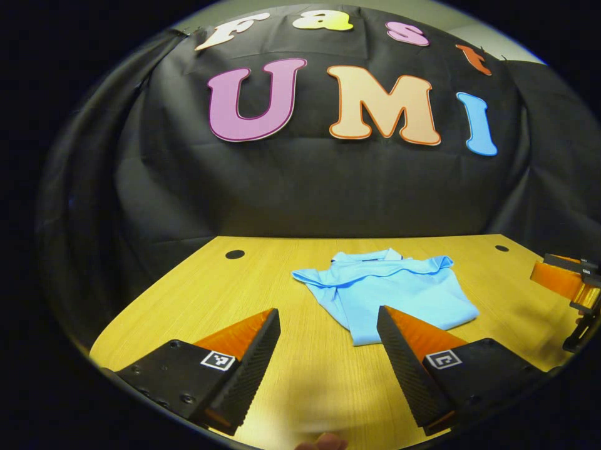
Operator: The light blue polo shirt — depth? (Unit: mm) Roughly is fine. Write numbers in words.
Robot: three hundred nine millimetres
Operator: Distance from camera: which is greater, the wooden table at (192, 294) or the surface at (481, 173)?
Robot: the surface at (481, 173)
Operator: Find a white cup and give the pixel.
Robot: no white cup visible
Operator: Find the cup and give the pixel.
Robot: cup not visible
